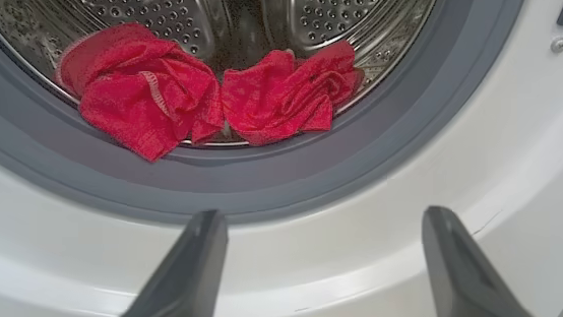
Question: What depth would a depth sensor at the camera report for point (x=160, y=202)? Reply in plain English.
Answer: 0.333 m from the camera.

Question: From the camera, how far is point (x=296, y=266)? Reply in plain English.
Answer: The camera is 0.365 m from point (x=296, y=266).

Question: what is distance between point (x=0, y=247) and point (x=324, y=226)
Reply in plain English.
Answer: approx 0.220 m

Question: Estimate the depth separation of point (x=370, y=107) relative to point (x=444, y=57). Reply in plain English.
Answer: Depth difference is 0.046 m.

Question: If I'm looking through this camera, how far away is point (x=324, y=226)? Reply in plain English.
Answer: It's about 0.341 m away.

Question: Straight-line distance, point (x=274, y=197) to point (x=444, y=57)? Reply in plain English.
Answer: It's about 0.140 m.

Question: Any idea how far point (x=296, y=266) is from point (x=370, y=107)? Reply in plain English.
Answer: Somewhere around 0.129 m.

